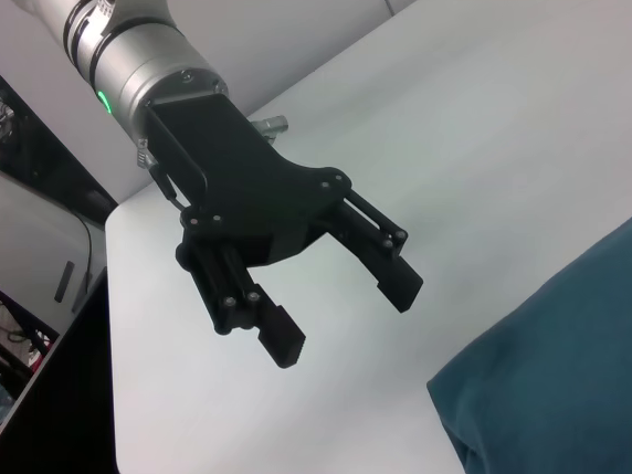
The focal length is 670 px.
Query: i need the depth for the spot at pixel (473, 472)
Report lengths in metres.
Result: about 0.324 metres
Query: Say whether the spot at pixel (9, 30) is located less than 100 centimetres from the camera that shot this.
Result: yep
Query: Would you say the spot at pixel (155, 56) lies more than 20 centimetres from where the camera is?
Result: yep
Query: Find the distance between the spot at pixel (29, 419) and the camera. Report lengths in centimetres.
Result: about 64.8 centimetres
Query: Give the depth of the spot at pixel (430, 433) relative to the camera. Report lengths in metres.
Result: about 0.362 metres
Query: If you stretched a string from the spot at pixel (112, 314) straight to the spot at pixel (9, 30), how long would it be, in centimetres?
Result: about 30.2 centimetres
